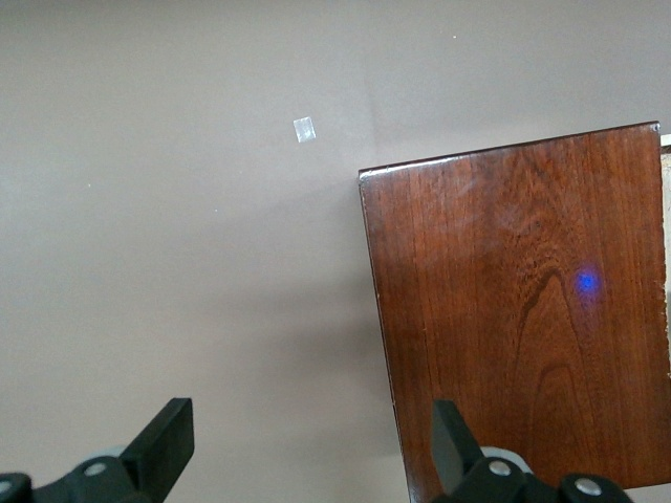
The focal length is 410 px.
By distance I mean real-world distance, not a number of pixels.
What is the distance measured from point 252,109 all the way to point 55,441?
591mm

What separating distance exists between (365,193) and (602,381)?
0.921 ft

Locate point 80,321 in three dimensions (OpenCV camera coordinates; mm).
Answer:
(-383, 97, 597)

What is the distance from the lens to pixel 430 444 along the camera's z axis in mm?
388

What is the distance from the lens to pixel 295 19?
1.725 ft

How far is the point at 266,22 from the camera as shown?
20.75 inches

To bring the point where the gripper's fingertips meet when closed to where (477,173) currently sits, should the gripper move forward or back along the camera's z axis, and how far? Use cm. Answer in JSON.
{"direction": "forward", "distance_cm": 18.2}

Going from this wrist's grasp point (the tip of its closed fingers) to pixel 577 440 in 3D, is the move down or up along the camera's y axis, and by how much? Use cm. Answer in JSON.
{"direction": "down", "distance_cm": 11.4}

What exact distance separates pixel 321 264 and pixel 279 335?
123mm

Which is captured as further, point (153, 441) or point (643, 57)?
point (643, 57)

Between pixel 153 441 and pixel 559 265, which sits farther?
pixel 559 265

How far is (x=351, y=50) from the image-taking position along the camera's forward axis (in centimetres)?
53.0

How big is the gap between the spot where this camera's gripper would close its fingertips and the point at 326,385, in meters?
0.457

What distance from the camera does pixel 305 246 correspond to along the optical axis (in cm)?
57.1

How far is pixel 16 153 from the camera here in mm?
560

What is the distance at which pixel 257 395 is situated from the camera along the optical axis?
0.608m

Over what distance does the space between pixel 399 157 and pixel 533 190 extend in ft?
0.760

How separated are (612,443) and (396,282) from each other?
261mm

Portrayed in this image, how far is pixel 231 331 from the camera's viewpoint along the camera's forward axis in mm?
594

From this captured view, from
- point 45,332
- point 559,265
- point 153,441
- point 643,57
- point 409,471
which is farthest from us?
point 45,332

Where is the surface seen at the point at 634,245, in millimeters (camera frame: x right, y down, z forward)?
(260, -9, 353)

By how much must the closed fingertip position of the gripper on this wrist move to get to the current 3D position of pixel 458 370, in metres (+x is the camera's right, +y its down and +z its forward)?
(0.121, 0.044, 0.211)

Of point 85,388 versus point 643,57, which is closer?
point 643,57

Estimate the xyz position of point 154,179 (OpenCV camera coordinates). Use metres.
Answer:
(-0.256, -0.106, 0.562)

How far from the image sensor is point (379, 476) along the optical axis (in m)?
0.624

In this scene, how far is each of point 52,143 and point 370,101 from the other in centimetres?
44.1

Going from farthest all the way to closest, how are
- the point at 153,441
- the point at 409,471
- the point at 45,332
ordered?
the point at 45,332 > the point at 409,471 > the point at 153,441
